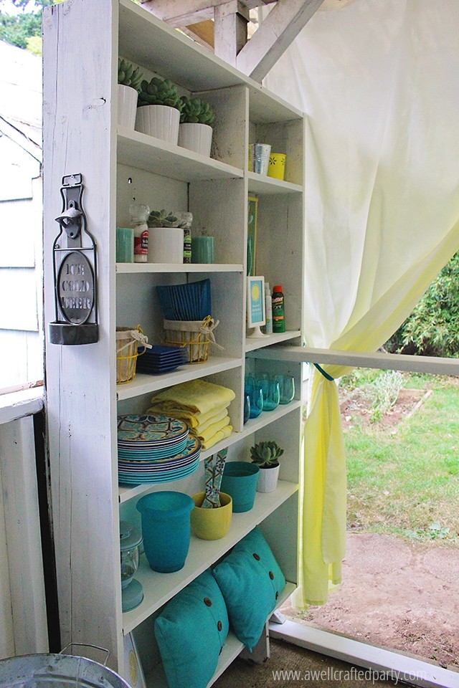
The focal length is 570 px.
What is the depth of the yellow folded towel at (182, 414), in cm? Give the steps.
Endpoints: (147, 409), (227, 415)
Actual span ≈ 22.4 cm
Span in the image = √((227 - 147)² + (415 - 409)²) = 80 px
Depth = focal length · actual span / span in the image = 570 · 22.4 / 80 = 159.6 cm
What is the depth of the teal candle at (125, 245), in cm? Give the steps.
Endpoints: (124, 227), (124, 263)
Actual span ≈ 8.3 cm
Span in the image = 263 - 227 = 36 px
Depth = focal length · actual span / span in the image = 570 · 8.3 / 36 = 131.4 cm
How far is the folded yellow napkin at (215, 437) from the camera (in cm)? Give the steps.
Endpoints: (201, 447), (232, 428)
Actual span ≈ 10.5 cm
Span in the image = √((232 - 201)² + (447 - 428)²) = 36 px
Depth = focal length · actual span / span in the image = 570 · 10.5 / 36 = 166.2 cm
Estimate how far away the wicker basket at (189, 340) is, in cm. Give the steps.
Endpoints: (164, 342), (216, 342)
Actual span ≈ 15.0 cm
Span in the image = 216 - 164 = 52 px
Depth = focal length · actual span / span in the image = 570 · 15.0 / 52 = 164.4 cm
